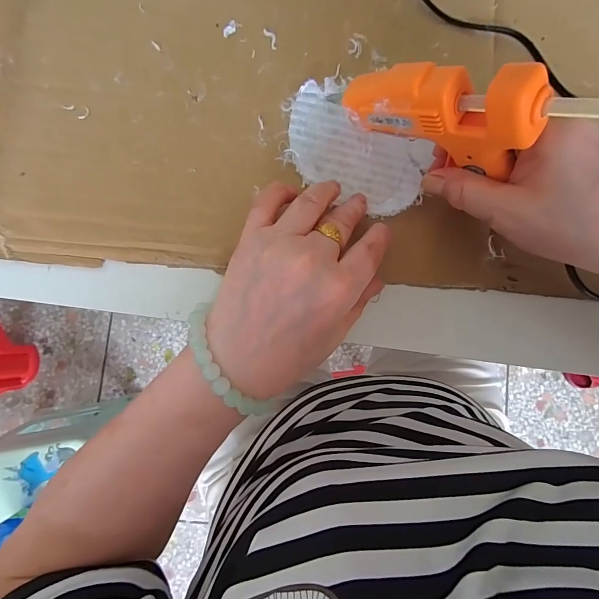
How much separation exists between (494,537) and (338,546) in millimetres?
72

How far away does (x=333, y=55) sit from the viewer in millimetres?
264

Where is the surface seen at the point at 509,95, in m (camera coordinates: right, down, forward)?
(0.089, -0.087, 0.152)

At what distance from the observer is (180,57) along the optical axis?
0.253 metres

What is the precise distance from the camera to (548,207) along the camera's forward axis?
0.181 metres

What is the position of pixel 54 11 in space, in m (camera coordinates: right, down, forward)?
(-0.170, -0.200, 0.249)

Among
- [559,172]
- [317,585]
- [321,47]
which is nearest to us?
[317,585]

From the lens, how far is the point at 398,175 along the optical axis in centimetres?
25.7

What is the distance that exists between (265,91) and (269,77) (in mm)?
11

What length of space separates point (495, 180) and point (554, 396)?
1136 millimetres

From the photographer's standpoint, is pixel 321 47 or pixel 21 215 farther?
pixel 321 47

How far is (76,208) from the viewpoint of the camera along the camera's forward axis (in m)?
0.240

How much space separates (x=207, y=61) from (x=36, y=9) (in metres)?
0.121

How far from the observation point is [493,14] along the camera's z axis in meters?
0.282

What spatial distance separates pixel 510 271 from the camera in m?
0.260

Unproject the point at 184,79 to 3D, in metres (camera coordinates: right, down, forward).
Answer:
(-0.081, -0.155, 0.252)

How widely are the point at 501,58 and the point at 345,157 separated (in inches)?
6.07

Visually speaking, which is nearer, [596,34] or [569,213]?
[569,213]

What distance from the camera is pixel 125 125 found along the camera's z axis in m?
0.246

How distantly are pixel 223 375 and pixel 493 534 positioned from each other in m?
0.151

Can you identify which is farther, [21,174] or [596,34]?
[596,34]

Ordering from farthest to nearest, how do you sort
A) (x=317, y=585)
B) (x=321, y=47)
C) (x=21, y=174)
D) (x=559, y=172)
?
(x=321, y=47)
(x=21, y=174)
(x=559, y=172)
(x=317, y=585)

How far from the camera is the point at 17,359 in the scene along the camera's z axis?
0.923 metres
